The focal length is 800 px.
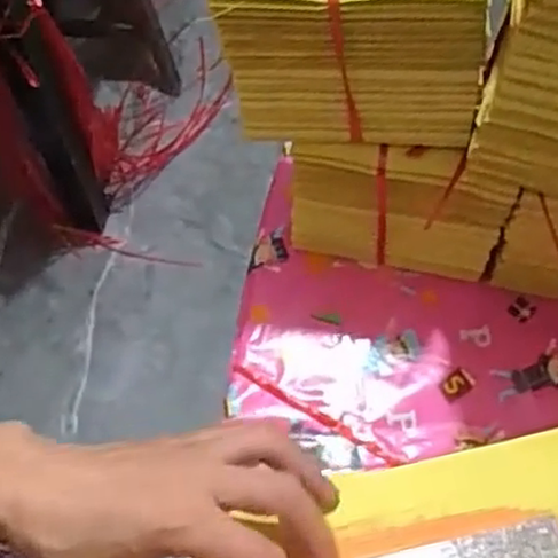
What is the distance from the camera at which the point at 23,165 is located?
5.222 feet

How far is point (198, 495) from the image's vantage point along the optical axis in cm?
36.0

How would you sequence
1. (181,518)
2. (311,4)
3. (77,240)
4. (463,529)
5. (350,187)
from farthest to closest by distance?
(77,240) > (350,187) > (311,4) > (463,529) > (181,518)

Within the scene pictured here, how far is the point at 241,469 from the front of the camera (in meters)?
0.372

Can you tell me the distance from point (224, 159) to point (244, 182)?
0.073 meters

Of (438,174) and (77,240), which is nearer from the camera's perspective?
(438,174)

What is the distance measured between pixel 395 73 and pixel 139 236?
3.651ft

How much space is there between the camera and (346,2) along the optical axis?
1.492ft

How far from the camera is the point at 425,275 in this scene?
0.676m

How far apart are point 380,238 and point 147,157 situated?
42.60 inches

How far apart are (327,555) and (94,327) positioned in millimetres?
1169

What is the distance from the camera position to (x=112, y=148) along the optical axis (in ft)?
5.158

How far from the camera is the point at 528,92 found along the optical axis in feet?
1.563

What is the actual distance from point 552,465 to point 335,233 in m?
0.295

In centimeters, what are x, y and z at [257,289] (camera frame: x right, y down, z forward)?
(-1.9, 0.8, 68.6)

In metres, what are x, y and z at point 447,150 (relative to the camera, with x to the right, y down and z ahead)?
(0.116, -0.089, 0.548)

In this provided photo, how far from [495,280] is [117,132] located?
45.28 inches

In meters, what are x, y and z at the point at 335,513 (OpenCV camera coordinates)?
(0.027, 0.112, 0.400)

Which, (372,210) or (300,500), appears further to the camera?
(372,210)

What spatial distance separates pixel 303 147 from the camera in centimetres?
57.2

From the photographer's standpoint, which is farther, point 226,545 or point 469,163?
point 469,163

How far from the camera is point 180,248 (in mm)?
1532

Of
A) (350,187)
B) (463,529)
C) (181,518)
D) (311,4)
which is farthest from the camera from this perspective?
(350,187)
